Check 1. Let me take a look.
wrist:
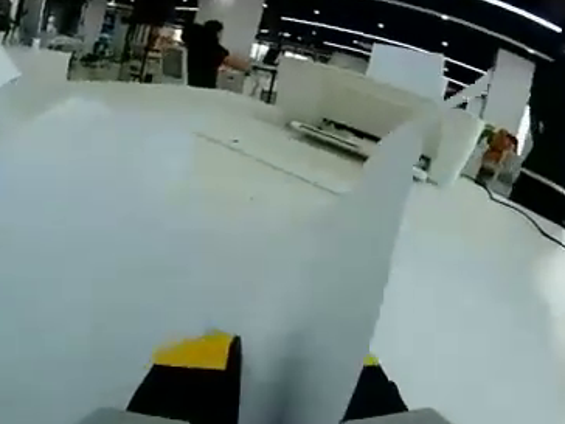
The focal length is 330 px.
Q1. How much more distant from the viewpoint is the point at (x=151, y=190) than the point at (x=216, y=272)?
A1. 6 centimetres more distance.

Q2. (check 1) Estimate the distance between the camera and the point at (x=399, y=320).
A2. Approximately 17 centimetres.

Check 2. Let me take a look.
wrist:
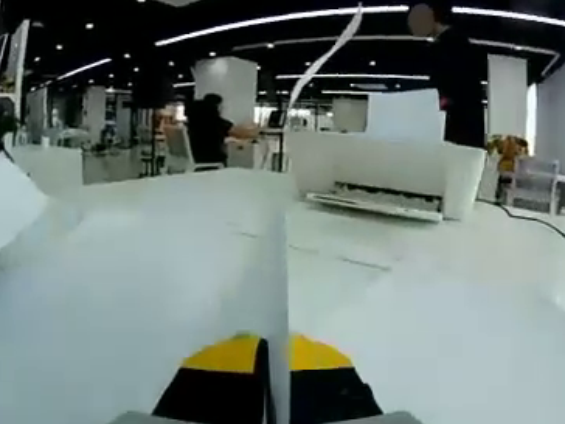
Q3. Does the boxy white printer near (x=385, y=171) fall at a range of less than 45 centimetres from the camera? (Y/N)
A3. N.

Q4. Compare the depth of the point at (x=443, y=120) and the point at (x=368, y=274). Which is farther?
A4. The farther one is the point at (x=443, y=120).

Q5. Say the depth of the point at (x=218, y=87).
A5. Looks like 562 centimetres.

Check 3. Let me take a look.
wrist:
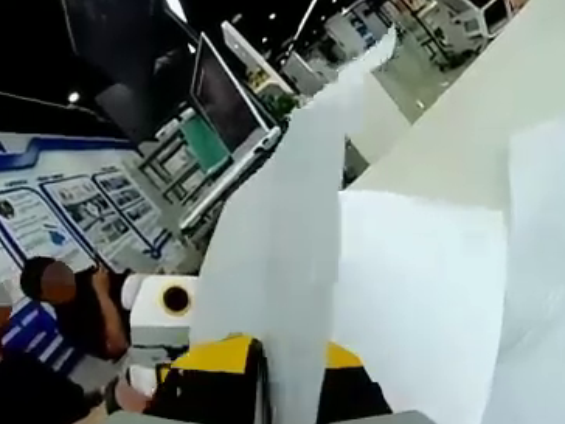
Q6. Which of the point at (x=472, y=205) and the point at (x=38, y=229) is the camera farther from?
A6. The point at (x=38, y=229), it's more distant.

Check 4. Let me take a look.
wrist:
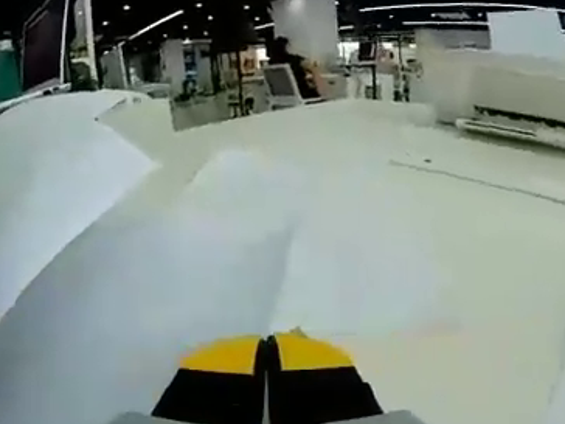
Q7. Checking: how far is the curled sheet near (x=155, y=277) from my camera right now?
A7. Close to 19 centimetres.

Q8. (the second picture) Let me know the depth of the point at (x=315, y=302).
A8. About 28 centimetres from the camera.

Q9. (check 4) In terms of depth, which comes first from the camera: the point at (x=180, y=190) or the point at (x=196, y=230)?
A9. The point at (x=196, y=230) is closest.

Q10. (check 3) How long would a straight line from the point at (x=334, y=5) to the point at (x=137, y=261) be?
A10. Approximately 467 centimetres.

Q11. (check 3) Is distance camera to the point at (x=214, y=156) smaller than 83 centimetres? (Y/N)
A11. N.

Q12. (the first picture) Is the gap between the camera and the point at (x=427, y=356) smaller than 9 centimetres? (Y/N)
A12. N.

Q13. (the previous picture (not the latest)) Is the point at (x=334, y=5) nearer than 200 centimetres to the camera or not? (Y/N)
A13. N.

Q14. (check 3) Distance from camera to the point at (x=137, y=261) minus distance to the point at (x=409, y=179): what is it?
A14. The point at (x=137, y=261) sits 251 centimetres further back.

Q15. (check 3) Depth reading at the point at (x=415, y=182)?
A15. I'd say 36 centimetres.

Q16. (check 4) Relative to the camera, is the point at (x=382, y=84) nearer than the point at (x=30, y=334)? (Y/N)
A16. N.

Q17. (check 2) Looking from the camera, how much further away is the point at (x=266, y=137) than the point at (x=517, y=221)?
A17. My estimate is 311 centimetres.

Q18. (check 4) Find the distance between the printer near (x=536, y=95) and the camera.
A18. Maybe 42 centimetres.

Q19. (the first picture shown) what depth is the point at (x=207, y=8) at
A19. I'd say 471 centimetres.

